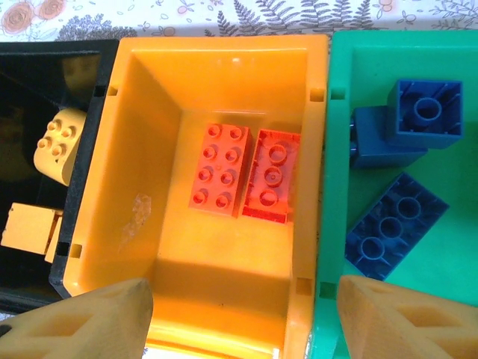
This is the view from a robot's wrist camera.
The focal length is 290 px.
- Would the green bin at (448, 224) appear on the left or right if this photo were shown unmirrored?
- Right
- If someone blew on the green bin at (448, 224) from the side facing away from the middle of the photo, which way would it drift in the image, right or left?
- Left
